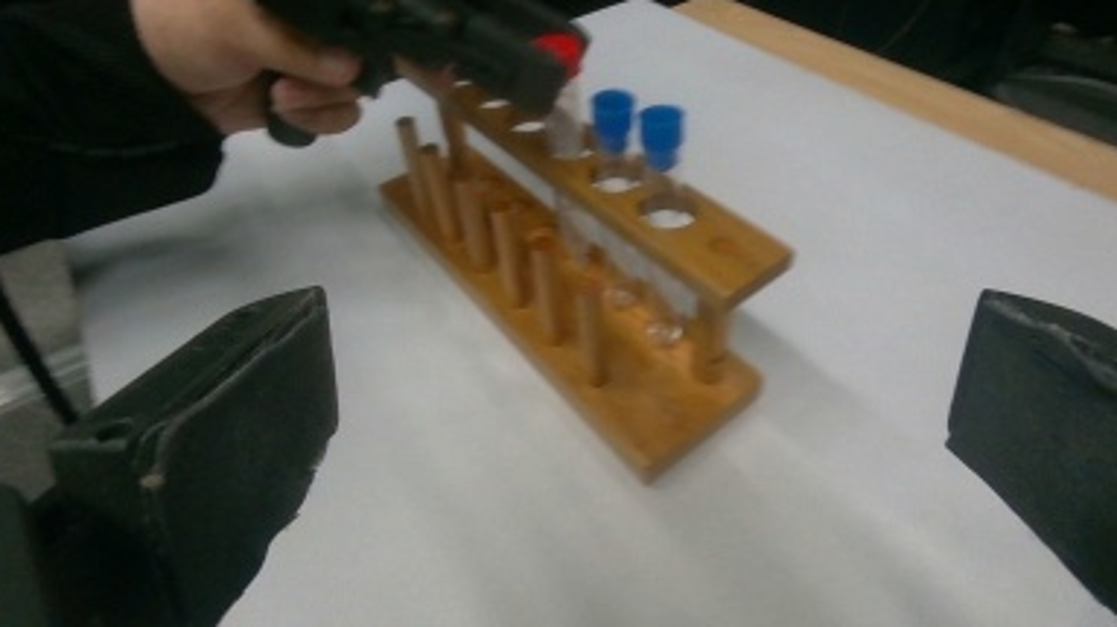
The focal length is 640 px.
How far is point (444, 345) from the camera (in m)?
0.308
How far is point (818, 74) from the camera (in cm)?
52.5
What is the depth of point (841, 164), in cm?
39.9
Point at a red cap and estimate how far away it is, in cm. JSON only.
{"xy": [558, 42], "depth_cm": 24.4}
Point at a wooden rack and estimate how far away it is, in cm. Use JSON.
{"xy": [657, 395], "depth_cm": 26.3}
